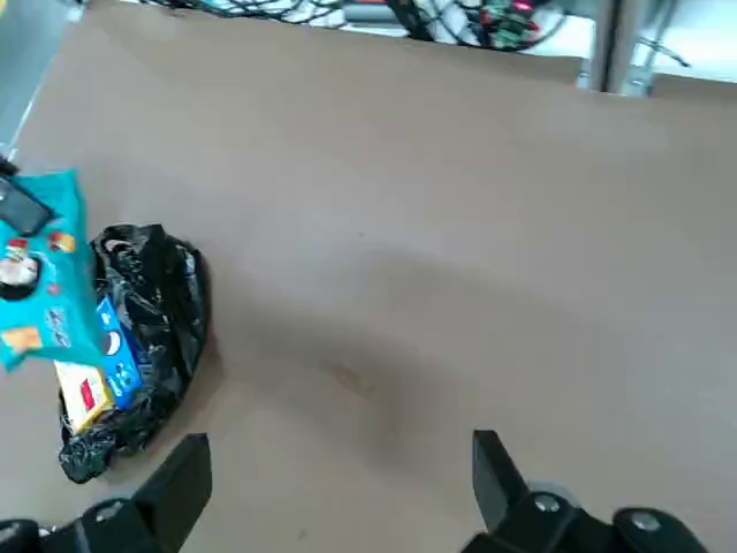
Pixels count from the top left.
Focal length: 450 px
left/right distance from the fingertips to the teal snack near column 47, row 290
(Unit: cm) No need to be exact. Left by 25 cm
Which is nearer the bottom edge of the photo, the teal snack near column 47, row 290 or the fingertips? The fingertips
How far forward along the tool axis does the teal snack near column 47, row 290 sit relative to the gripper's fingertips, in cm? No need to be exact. 20 cm
